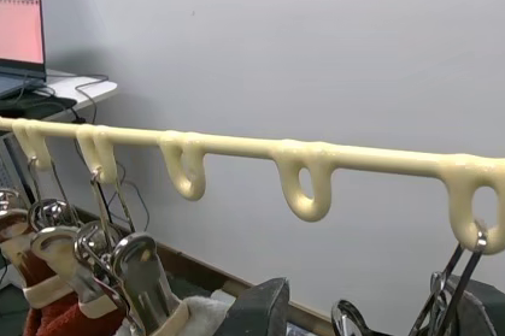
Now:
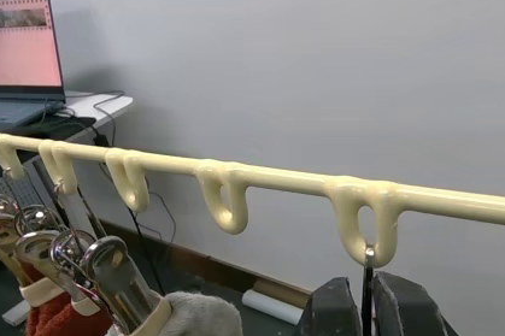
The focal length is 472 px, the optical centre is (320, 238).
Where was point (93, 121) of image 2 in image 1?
[73, 102]
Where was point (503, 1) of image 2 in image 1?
[496, 29]
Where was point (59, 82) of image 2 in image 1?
[41, 59]
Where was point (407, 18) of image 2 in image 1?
[403, 35]
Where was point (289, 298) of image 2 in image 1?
hidden
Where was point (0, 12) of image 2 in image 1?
out of view
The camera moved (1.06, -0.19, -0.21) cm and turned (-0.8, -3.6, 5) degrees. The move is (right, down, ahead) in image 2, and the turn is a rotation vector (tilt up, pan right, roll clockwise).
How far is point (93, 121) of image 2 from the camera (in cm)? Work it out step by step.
In image 1: (73, 102)
Lens distortion: small
Without the rotation = (73, 102) rotated by (0.8, 3.6, -5) degrees = (98, 119)
Disparity in x = 98 - 93 = 5 px, too small to triangulate
Depth by eye: about 91.4 cm
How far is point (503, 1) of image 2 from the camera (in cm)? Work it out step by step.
In image 1: (496, 29)
Lens distortion: small
Without the rotation = (496, 29) rotated by (0.8, 3.6, -5) degrees = (512, -1)
Disparity in x = 512 - 503 = 9 px, too small to triangulate
Depth by eye: about 62.8 cm
